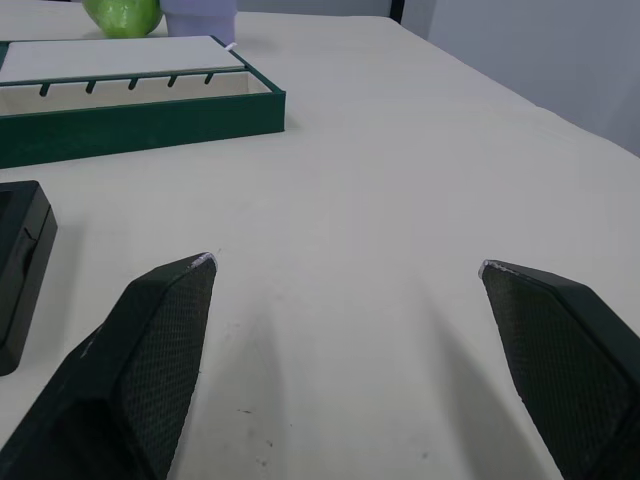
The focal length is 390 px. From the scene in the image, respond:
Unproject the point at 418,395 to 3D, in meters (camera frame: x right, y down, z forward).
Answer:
(0.028, 0.042, 0.108)

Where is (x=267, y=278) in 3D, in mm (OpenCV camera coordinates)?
(-18, 13, 139)

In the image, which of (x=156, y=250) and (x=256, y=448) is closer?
(x=256, y=448)

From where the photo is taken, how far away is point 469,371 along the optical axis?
0.375 ft

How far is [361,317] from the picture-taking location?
12.9cm

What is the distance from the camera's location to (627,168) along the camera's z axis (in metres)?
0.241

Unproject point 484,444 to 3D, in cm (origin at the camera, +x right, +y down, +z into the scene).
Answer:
(4.2, 5.0, 9.7)

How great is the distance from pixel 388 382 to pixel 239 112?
0.558 ft

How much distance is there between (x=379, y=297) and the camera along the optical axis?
137 mm

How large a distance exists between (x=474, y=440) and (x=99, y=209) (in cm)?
15.8

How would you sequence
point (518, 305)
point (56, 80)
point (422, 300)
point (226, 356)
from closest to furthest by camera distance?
1. point (518, 305)
2. point (226, 356)
3. point (422, 300)
4. point (56, 80)

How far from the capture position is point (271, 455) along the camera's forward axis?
0.092 meters

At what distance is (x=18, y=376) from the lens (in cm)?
10.1

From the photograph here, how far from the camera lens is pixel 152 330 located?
6.4 centimetres

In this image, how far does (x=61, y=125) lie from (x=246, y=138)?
92 millimetres

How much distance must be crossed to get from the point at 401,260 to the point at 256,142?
12.0 cm

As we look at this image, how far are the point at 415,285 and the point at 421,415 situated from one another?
0.164 ft

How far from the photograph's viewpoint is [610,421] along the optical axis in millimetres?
60

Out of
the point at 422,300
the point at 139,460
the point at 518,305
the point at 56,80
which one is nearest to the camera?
the point at 139,460

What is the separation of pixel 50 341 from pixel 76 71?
0.617ft

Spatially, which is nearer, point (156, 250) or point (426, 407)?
point (426, 407)

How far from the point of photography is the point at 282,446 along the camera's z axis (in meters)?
0.094

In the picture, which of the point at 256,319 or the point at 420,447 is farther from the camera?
the point at 256,319
